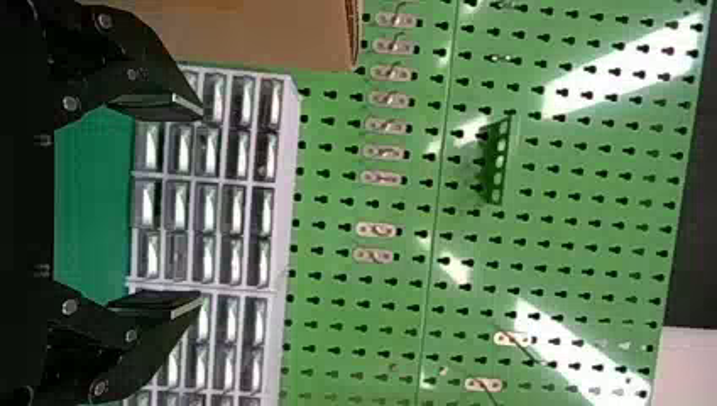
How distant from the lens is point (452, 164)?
732mm

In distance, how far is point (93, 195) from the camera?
478mm

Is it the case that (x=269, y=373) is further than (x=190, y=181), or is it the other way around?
(x=269, y=373)

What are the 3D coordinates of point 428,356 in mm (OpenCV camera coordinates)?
(142, 311, 757)

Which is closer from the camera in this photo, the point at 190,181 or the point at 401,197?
the point at 190,181

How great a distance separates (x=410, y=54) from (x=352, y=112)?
0.527 feet

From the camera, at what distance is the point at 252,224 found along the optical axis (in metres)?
0.574

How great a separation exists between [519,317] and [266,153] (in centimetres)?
60.2

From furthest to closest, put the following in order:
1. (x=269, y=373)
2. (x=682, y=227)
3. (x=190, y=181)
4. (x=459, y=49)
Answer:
(x=682, y=227) > (x=459, y=49) > (x=269, y=373) > (x=190, y=181)

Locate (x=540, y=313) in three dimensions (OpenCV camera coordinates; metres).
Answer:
(0.375, 0.224, 0.757)

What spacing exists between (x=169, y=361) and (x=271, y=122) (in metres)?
0.409

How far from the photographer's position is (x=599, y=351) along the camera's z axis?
2.513ft

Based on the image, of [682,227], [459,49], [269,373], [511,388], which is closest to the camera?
[269,373]

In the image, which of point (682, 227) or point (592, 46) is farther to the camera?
point (682, 227)

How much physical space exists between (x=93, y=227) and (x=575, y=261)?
2.788 feet

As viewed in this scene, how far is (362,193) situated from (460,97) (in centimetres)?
27.4

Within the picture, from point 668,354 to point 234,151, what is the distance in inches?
43.25

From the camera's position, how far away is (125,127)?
536mm

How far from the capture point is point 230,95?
55.6 centimetres

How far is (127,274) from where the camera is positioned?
1.879ft

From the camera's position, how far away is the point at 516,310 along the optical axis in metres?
0.755

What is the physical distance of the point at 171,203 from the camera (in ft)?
1.829

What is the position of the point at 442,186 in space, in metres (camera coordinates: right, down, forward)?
(0.164, -0.039, 0.734)
